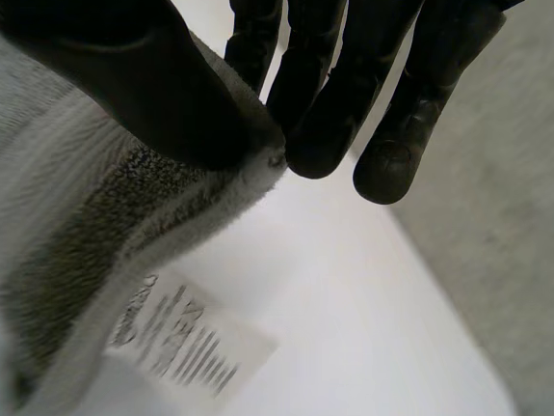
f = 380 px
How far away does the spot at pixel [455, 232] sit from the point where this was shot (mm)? 593 mm
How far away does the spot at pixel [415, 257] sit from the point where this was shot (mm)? 614 mm
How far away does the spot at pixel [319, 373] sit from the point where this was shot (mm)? 325 mm
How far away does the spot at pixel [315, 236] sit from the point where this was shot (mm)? 444 mm
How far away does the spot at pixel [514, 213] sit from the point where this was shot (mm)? 545 mm
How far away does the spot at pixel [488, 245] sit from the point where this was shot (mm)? 570 mm
